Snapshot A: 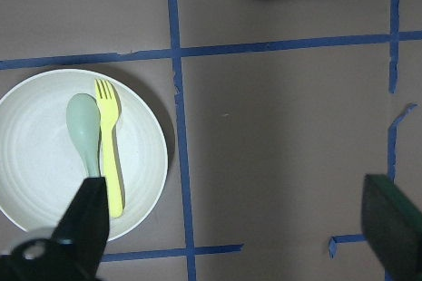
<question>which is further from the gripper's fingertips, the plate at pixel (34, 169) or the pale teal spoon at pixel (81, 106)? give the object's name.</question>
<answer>the plate</answer>
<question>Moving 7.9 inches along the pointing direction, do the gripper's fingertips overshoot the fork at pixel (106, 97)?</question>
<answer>nope</answer>
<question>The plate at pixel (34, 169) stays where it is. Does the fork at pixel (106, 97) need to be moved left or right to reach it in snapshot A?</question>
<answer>left</answer>
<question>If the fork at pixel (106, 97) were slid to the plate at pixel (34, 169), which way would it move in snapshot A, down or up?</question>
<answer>down</answer>
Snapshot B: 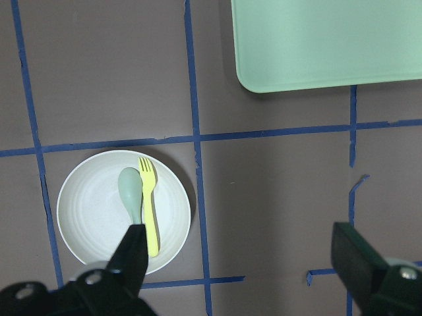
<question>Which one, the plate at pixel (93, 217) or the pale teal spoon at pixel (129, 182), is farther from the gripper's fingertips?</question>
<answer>the plate</answer>
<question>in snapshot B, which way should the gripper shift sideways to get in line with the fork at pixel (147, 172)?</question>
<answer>left</answer>
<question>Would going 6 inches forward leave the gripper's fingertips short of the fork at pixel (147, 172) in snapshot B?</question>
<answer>yep</answer>
